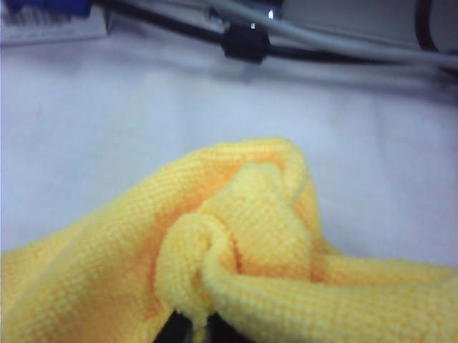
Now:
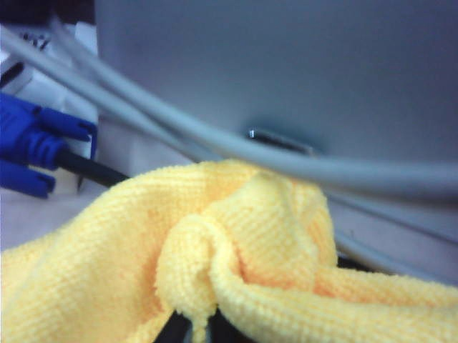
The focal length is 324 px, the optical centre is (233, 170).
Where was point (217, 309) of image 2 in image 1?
moved
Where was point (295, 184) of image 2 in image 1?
moved
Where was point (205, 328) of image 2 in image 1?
moved
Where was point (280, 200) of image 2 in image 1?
moved
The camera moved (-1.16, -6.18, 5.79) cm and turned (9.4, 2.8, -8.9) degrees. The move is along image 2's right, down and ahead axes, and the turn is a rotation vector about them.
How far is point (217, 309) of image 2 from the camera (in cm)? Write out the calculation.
Match in image 1: it moved, so can't triangulate
Depth by eye ≈ 8.2 cm
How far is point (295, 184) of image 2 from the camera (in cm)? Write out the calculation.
Match in image 1: it moved, so can't triangulate
Depth by eye ≈ 10.8 cm
